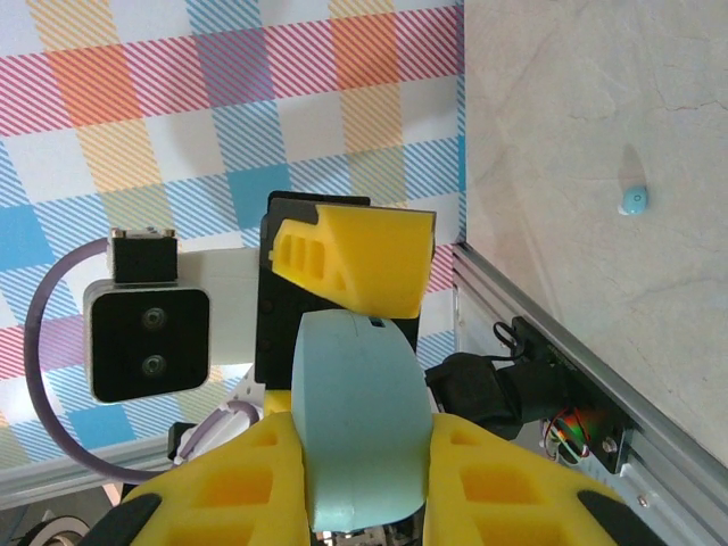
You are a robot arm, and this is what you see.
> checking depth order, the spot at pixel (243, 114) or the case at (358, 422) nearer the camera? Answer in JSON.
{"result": "case at (358, 422)"}
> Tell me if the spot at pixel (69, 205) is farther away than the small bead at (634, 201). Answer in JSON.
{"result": true}
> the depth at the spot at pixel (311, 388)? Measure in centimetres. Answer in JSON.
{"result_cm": 8.4}
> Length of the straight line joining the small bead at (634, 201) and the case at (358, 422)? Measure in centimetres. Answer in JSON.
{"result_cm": 33.2}
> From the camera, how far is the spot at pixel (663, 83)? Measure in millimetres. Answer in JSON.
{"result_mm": 298}
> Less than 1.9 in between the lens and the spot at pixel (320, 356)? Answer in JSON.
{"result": false}
